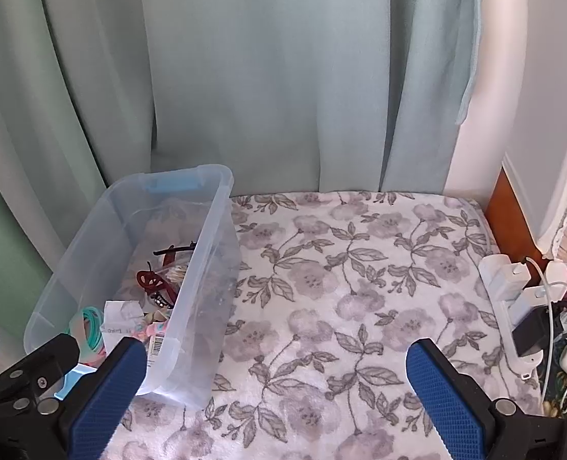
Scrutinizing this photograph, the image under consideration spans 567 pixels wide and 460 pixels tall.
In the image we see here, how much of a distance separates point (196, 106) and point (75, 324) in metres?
0.349

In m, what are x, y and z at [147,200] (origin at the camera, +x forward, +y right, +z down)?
(0.463, -0.213, -0.048)

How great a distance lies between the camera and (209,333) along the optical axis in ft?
1.172

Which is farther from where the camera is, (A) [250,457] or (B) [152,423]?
(B) [152,423]

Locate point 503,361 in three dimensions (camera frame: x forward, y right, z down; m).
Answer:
(0.319, 0.298, 0.171)

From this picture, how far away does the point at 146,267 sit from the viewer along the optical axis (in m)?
0.524

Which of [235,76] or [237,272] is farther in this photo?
[237,272]

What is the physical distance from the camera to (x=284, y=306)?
0.439 meters

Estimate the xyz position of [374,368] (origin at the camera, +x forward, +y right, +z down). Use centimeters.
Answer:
(35.3, 11.4, 17.1)

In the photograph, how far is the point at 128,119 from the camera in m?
0.445

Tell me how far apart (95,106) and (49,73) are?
100mm

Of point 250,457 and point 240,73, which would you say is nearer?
point 250,457

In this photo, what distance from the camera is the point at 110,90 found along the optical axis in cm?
39.8

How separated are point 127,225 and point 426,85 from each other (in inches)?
19.86

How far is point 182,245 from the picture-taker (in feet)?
1.800

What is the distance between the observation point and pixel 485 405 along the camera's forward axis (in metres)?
0.064

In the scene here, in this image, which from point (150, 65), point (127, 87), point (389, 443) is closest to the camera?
point (389, 443)

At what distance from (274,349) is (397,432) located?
0.630ft

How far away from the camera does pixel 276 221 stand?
56.4 centimetres

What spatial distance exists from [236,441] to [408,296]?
301 mm

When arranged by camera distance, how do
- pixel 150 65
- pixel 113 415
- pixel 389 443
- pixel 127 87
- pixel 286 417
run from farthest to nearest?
pixel 127 87, pixel 150 65, pixel 286 417, pixel 389 443, pixel 113 415

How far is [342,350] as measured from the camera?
1.242ft

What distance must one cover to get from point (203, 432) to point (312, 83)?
0.487 meters
